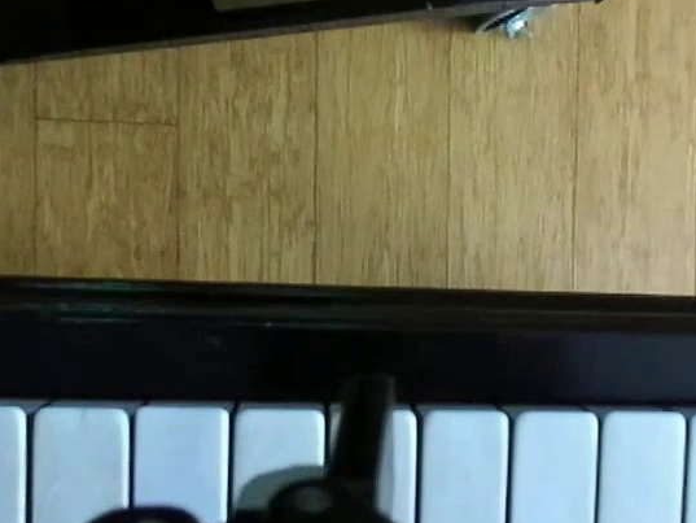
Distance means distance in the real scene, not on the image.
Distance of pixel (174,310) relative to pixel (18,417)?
4.7 cm.
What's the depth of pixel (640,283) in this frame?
100.6 cm.
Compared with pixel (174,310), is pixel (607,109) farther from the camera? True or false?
True.
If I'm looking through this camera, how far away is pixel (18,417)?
23.3 cm.
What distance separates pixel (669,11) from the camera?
101.2 cm.
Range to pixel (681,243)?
101.0 cm.
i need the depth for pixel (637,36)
101.0 cm.
